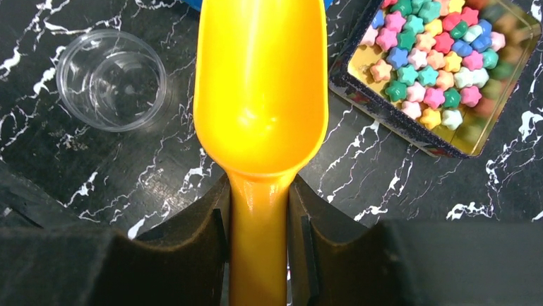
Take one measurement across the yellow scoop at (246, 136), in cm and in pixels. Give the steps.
Actual size ~ 5.1 cm
Edges: (198, 136), (324, 136)
Size in the image = 324 - 198 = 126 px
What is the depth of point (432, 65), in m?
0.343
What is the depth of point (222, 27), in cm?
13.7
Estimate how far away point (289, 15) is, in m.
0.139
